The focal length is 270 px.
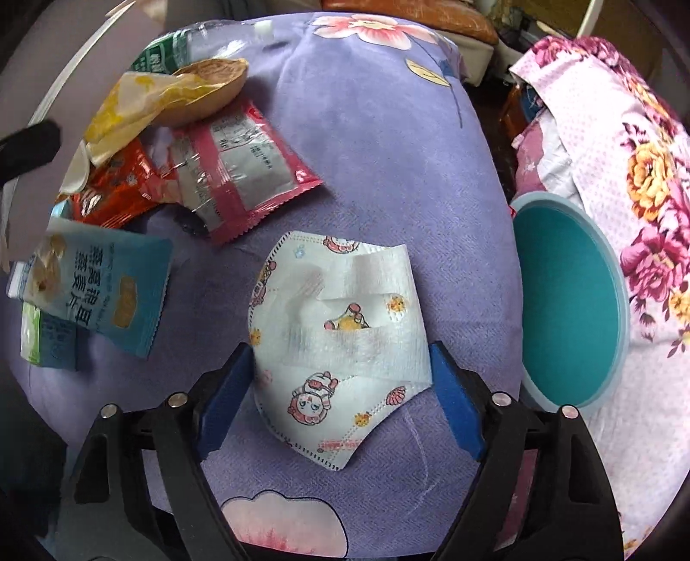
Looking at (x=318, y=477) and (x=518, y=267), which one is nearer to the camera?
(x=318, y=477)

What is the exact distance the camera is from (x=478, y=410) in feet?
0.214

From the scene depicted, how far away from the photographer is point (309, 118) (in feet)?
0.531

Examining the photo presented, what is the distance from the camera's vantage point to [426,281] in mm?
126

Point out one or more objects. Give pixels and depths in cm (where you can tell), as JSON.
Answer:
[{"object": "table", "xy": [380, 151], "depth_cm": 15.2}, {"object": "white cartoon-print face mask", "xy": [340, 327], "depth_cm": 11.3}, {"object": "pink packet", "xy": [242, 168], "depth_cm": 12.9}, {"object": "teal trash bin", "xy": [569, 302]}, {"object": "blue packet", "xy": [103, 289]}, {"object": "floral-covered bed", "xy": [625, 164]}]

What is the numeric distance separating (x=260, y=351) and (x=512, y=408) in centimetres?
10.2

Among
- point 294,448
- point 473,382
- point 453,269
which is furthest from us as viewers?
point 453,269

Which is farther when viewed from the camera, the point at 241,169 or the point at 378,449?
the point at 241,169

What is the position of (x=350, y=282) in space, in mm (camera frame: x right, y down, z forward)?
(5, 2, 119)

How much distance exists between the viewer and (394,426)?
105mm

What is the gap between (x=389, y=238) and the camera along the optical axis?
0.133m

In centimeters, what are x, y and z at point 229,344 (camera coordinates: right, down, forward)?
(-5.3, 3.2, 11.7)

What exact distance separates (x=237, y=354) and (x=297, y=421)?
1.58 inches

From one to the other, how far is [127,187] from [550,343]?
0.465 m

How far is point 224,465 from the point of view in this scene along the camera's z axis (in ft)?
0.320

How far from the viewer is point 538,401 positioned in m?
0.147

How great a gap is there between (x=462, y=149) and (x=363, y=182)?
8.1 centimetres

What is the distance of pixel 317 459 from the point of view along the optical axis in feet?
0.328
